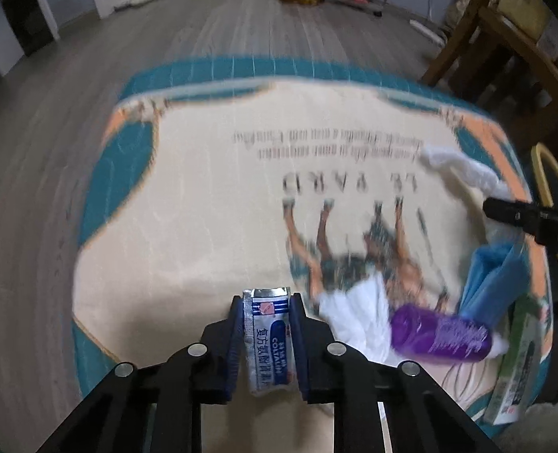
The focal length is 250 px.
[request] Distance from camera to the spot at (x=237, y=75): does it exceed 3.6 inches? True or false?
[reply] True
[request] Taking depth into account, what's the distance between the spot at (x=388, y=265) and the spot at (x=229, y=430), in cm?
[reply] 14.6 centimeters
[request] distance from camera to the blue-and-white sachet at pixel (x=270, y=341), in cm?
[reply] 10.7 centimeters
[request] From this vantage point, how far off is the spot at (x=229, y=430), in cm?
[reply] 10.5 centimeters
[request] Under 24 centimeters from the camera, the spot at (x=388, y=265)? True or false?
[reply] True
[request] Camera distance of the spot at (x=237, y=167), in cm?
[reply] 16.2 centimeters
